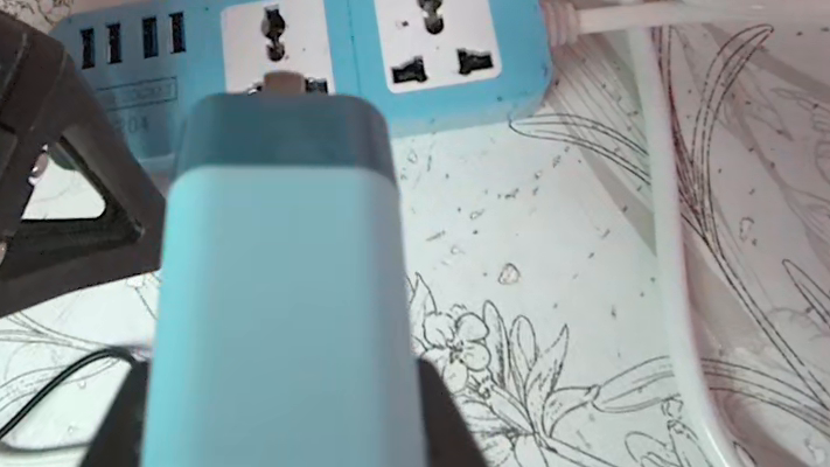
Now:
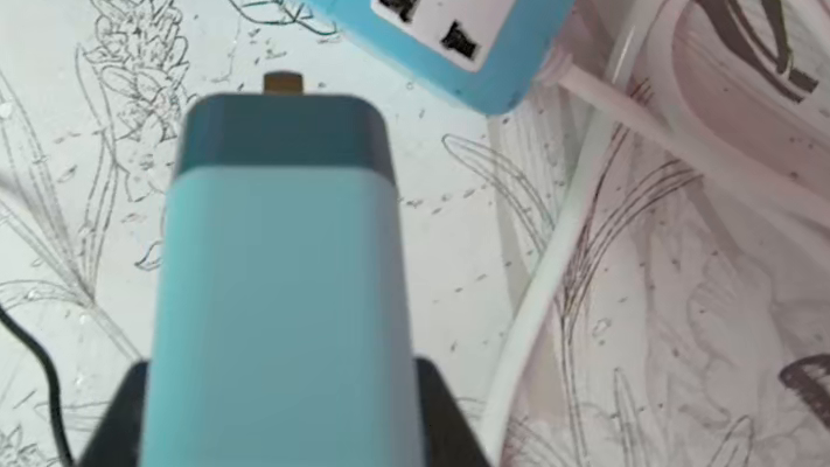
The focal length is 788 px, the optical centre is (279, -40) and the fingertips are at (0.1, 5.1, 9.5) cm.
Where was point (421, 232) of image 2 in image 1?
[529, 216]
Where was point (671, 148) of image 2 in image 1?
[716, 21]
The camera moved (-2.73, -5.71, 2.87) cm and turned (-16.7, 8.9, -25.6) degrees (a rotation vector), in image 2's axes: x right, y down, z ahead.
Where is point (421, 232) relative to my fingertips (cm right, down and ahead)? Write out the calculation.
In image 1: (529, 216)
Lens distortion: small
Without the rotation = (529, 216) rotated by (16.7, -8.9, 25.6) degrees = (318, 30)
Parallax in y = 30 - 232 = -202 px
Pixels from centre = 30 - (-40) = 70 px
Depth = (focal length * move down - pixels from centre * move ahead) / parallax = (788 * (-5.71) - 70 * 2.87) / (-202) = (-4499.48 - 200.9) / (-202) = -4700.38 / (-202) = 23.3 cm
Right of the camera ≈ 4.2 cm
Down from the camera ≈ 7.5 cm
Offset = (right, down, depth) - fingertips = (4.2, 7.5, 23.3) - (0.1, 5.1, 9.5) = (4.1, 2.4, 13.8) cm
Would closing now pinch that exact spot? no
